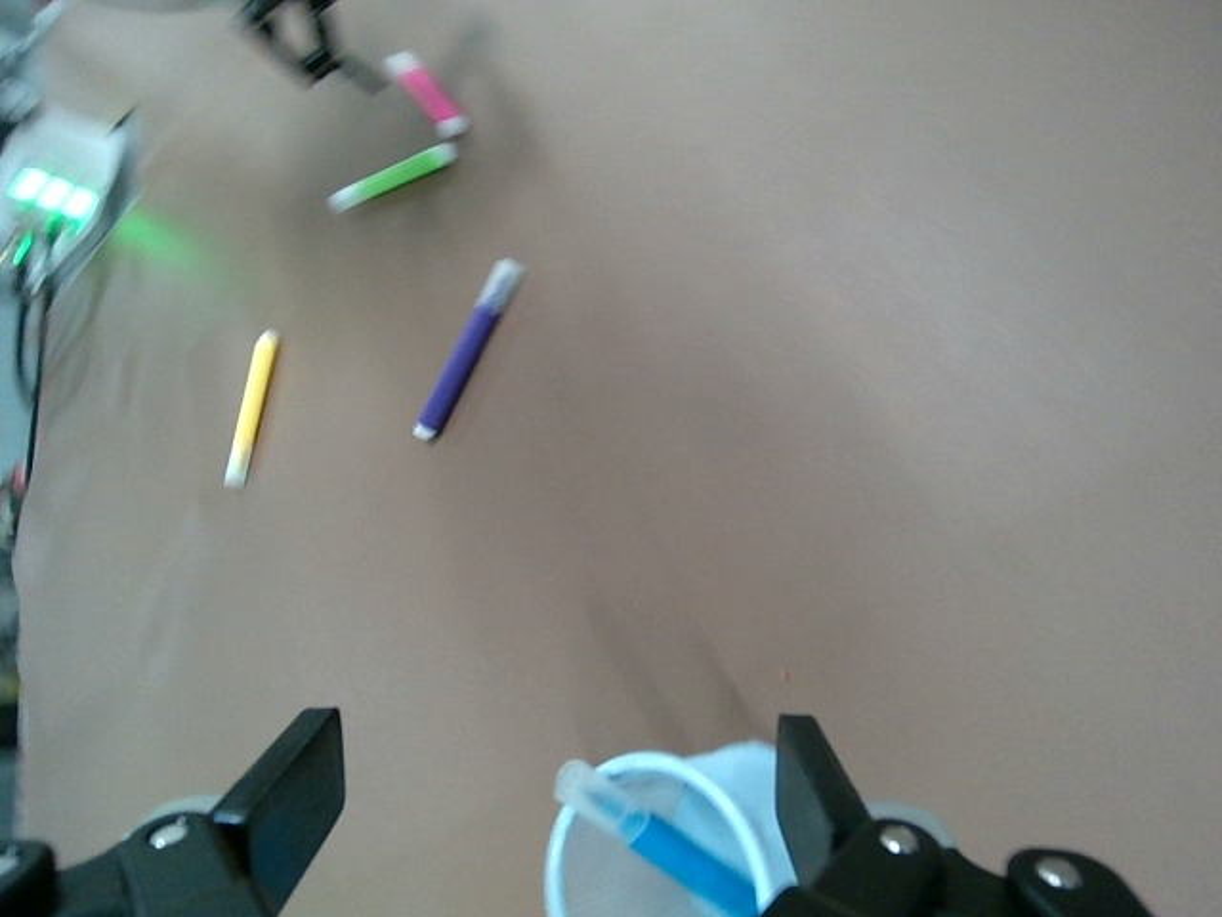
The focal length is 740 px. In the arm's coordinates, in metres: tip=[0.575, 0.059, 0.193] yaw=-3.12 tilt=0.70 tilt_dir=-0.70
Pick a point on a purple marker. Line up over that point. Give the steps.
Purple marker: pixel (503, 285)
Spot straight below the gripper: (833, 714)
Offset right in the image: about -0.190 m
Offset up in the image: about 0.276 m
Image right, in the arm's axes = (cos(yaw), sin(yaw)) = (cos(-3.12), sin(-3.12)) = (-1.000, -0.022)
Image up, in the arm's axes = (-sin(yaw), cos(yaw)) = (0.022, -1.000)
Move = offset right * image right + offset up * image up = -0.190 * (-1.000, -0.022) + 0.276 * (0.022, -1.000) = (0.196, -0.272) m
Target = tip + move = (0.575, 0.059) + (0.196, -0.272) = (0.771, -0.213) m
Distance to move = sqrt(0.196^2 + (-0.272)^2) = 0.335 m
Lined up already (within 0.02 m)? 0.335 >= 0.02, so no
